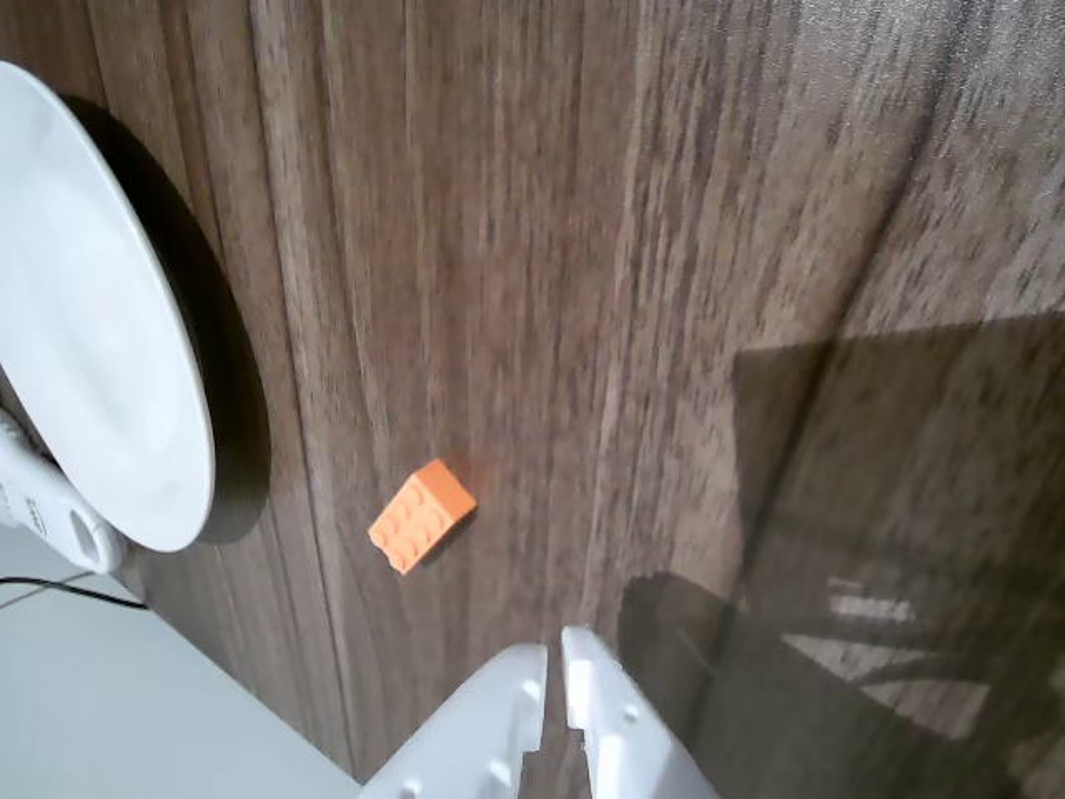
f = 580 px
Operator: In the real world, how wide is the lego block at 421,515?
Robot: 1.8 cm
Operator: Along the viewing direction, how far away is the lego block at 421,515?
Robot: 15.8 cm
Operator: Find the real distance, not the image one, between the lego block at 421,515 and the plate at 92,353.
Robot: 20.1 cm
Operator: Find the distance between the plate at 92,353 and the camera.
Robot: 26.3 cm
